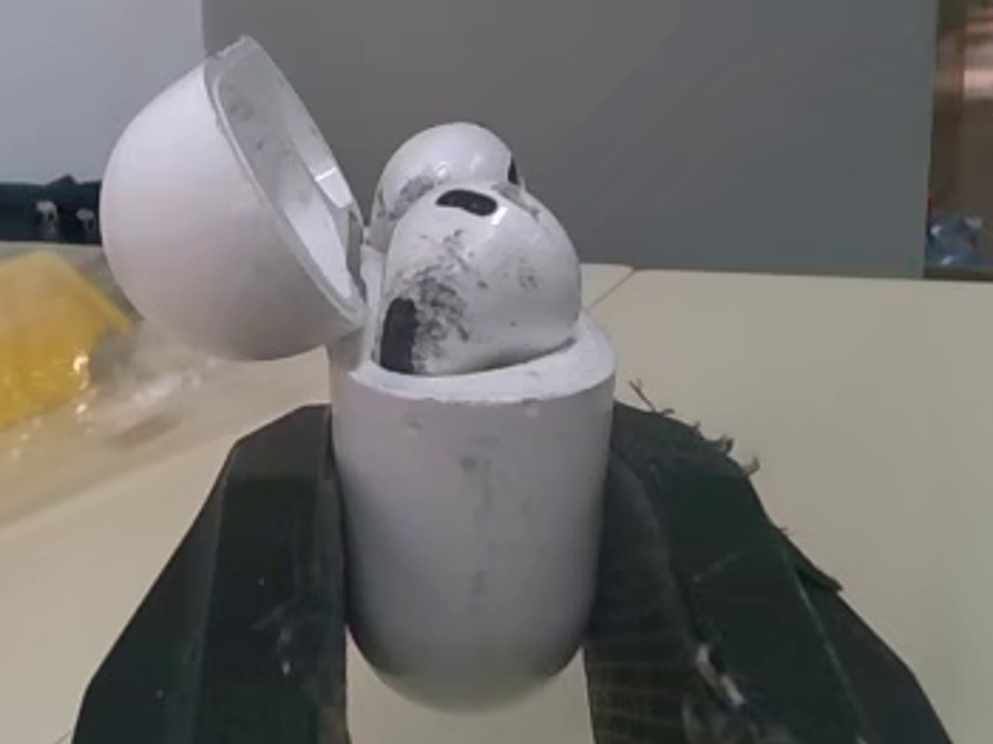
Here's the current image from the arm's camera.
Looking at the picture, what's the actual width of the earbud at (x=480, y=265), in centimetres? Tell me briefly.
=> For the earbud at (x=480, y=265), the width is 1.4 cm.
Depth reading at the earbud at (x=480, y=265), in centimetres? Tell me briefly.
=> Seen from the camera, the earbud at (x=480, y=265) lies at a depth of 7.5 cm.
